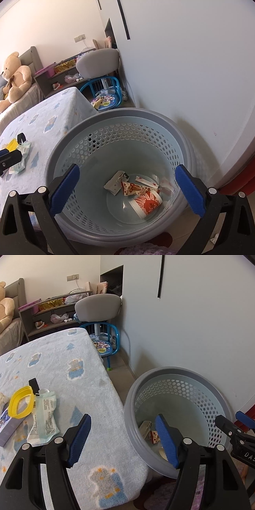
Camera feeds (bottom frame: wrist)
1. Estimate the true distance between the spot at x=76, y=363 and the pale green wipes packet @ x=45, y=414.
Approximately 7.4 inches
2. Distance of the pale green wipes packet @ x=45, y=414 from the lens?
Approximately 7.1 inches
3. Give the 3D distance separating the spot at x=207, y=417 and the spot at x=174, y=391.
Approximately 5.1 inches
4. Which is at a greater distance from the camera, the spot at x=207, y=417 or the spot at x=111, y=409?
The spot at x=207, y=417
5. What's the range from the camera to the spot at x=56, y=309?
Approximately 43.5 inches
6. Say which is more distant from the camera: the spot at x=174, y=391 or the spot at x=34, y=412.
The spot at x=174, y=391
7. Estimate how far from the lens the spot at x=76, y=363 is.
Approximately 13.0 inches
